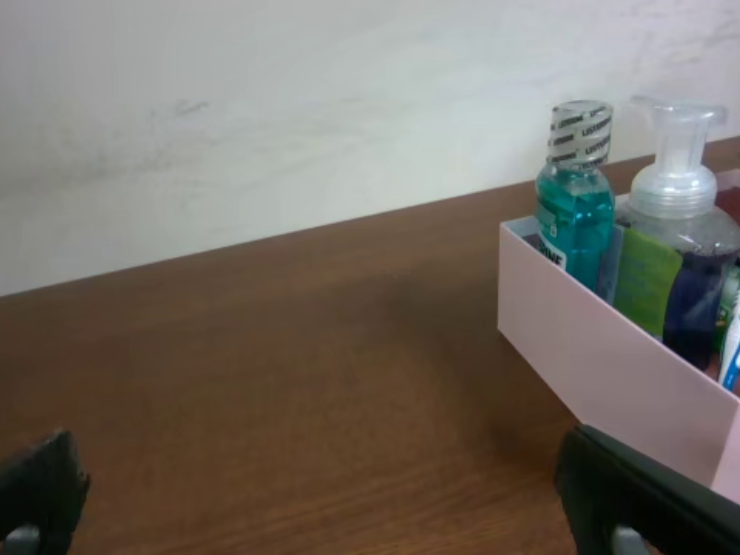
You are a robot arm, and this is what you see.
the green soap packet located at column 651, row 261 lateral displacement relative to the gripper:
right: 19.9 centimetres
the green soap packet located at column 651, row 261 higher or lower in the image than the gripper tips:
higher
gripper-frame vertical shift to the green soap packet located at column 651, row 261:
down: 5.2 centimetres
